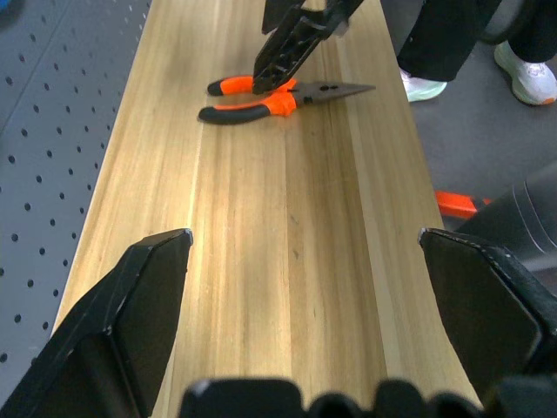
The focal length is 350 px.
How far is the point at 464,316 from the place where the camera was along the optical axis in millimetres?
81

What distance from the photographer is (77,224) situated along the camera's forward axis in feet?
0.939

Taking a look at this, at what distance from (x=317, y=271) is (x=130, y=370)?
21.1 cm

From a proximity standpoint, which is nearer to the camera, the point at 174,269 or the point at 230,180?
the point at 174,269

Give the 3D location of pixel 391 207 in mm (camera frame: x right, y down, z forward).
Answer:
(90, -3, 273)

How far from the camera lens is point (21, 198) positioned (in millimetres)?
237

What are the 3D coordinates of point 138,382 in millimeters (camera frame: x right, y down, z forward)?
(-28, 34, 67)

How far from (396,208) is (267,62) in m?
0.158

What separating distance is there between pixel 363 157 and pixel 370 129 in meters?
0.031

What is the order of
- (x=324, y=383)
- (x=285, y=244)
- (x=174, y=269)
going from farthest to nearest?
(x=285, y=244), (x=324, y=383), (x=174, y=269)

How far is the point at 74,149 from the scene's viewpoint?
11.47 inches

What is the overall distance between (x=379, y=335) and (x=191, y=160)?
8.84 inches

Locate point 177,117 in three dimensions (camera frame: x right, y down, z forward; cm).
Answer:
(-10.5, -9.8, 35.8)

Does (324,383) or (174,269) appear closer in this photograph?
(174,269)

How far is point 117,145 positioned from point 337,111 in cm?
22.3

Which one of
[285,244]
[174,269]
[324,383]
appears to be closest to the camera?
[174,269]

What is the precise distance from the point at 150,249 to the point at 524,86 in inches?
49.30

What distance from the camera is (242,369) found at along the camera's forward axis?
237mm

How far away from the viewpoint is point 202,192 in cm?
31.1

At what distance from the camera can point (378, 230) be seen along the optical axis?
267 mm

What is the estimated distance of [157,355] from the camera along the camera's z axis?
7.6 centimetres

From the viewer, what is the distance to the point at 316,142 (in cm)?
32.0

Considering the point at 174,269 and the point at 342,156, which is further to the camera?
the point at 342,156
